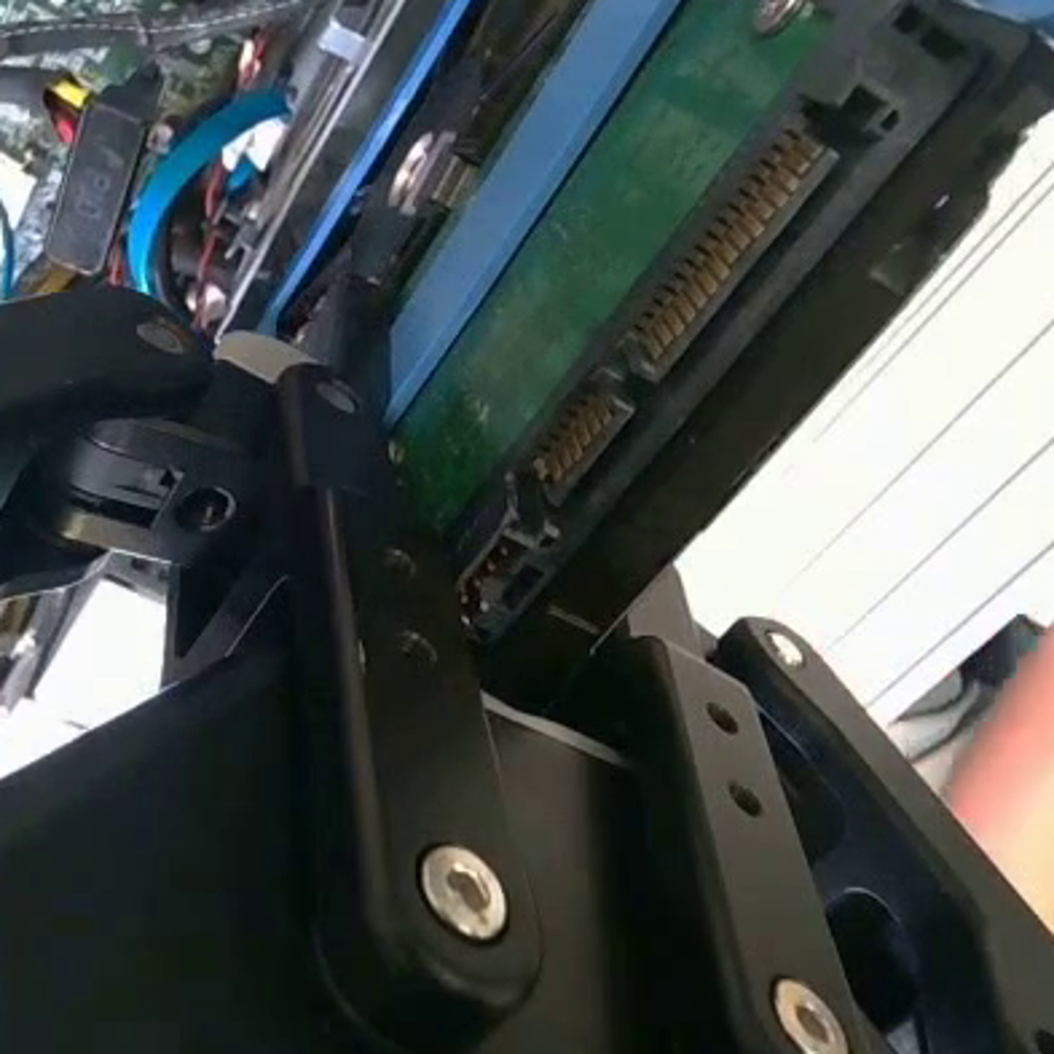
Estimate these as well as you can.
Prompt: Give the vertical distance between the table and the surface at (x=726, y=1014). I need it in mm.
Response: About 289mm.

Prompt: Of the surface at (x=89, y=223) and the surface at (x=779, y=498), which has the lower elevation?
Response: The surface at (x=779, y=498).

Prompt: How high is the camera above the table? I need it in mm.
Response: About 325mm.

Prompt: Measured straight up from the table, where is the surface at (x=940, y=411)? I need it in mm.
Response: About 0mm.

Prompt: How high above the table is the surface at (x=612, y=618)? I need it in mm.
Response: About 245mm.

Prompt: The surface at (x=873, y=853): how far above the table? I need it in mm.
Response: About 265mm.

